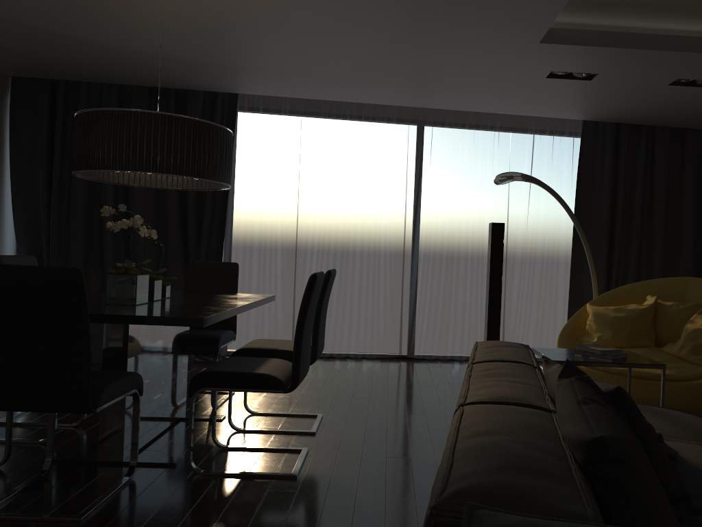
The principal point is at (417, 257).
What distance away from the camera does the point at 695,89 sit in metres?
4.81

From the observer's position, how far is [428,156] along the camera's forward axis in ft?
20.4

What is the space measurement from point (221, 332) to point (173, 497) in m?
1.68

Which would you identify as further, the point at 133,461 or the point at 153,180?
the point at 153,180

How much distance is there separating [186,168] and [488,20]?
1.95m

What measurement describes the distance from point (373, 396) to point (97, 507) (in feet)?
7.67

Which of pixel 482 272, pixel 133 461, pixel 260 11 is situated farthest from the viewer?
pixel 482 272

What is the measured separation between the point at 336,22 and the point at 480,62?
1151 mm

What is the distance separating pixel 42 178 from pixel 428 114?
3717 millimetres

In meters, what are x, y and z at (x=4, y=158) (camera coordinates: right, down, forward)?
(-3.76, -0.91, 5.50)

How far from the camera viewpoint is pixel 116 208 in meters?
5.68

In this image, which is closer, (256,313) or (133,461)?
(133,461)

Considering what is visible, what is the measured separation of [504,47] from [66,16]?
2.85 meters

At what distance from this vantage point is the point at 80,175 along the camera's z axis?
128 inches

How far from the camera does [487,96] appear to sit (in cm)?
529

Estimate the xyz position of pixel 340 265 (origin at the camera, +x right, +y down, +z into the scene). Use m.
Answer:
(-0.79, 0.08, 6.17)

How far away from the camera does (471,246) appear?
6383 millimetres

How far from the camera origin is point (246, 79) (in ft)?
16.8

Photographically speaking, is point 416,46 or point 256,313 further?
point 256,313

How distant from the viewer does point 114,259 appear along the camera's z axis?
222 inches

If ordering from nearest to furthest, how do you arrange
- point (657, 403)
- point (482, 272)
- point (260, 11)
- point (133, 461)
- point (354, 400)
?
point (133, 461) → point (260, 11) → point (657, 403) → point (354, 400) → point (482, 272)

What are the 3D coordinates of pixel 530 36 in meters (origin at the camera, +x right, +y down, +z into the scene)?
(0.73, -1.41, 3.85)

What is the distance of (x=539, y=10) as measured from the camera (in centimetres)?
345
